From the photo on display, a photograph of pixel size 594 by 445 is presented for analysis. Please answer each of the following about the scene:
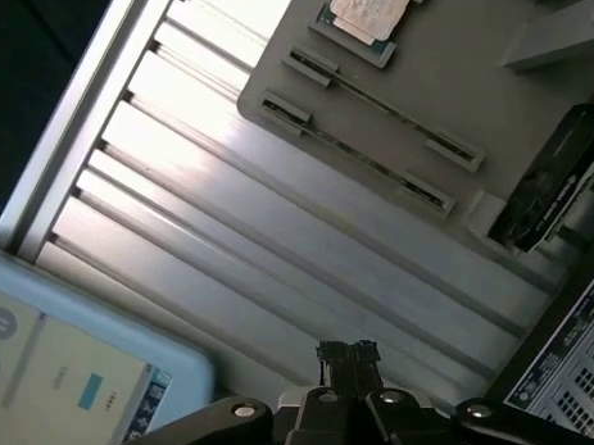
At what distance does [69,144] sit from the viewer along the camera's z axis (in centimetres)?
36.5

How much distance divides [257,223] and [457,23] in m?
0.193

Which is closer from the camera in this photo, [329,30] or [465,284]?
[329,30]

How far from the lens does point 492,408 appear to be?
10.4 centimetres

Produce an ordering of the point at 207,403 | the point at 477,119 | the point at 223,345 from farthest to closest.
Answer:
the point at 223,345, the point at 207,403, the point at 477,119

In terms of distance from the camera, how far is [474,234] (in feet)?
1.077

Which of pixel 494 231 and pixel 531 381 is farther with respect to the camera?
pixel 531 381

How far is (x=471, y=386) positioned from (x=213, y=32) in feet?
1.046

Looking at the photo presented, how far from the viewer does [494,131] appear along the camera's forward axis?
33.6 cm

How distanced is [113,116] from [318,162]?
0.150 m

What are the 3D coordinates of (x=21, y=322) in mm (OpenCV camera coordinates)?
(-193, 70, 362)

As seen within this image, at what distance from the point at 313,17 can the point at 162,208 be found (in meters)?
0.171

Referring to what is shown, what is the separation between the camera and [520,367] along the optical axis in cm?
36.2

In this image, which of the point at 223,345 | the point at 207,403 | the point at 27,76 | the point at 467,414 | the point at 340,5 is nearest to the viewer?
the point at 467,414

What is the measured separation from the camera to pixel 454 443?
0.088 meters

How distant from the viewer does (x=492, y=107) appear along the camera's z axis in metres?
0.333

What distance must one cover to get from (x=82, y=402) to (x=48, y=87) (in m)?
1.000

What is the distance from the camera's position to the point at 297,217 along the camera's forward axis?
1.194ft

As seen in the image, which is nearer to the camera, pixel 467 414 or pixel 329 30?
pixel 467 414

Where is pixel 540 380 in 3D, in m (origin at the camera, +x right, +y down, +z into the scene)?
(0.175, 0.113, 0.360)

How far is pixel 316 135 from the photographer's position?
12.55 inches

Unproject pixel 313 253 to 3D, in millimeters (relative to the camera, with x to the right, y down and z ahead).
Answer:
(12, 22, 368)

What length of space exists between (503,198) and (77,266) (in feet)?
1.023
